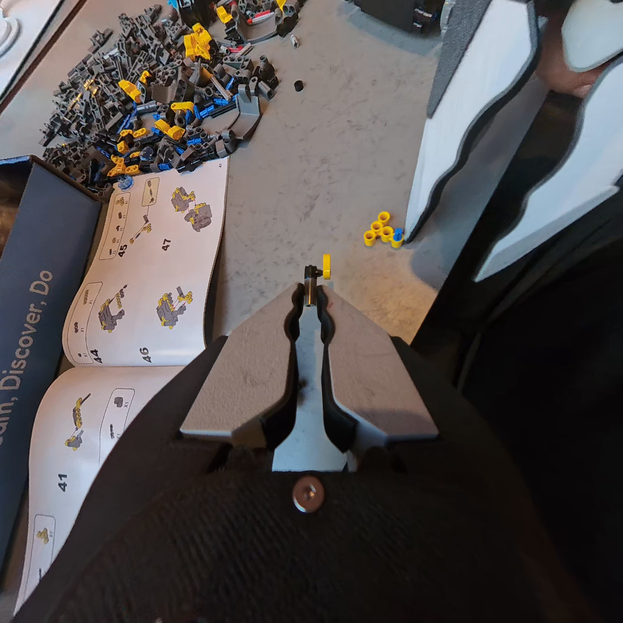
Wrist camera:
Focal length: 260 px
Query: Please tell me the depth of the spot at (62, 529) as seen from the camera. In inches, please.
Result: The spot at (62, 529) sits about 7.0 inches away.
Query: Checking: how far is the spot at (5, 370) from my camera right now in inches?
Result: Depth: 7.3 inches.
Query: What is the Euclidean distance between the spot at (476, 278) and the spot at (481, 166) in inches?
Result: Just about 3.3 inches.
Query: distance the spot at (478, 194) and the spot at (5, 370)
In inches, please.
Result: The distance is about 13.7 inches.
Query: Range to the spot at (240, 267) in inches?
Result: About 8.0 inches.
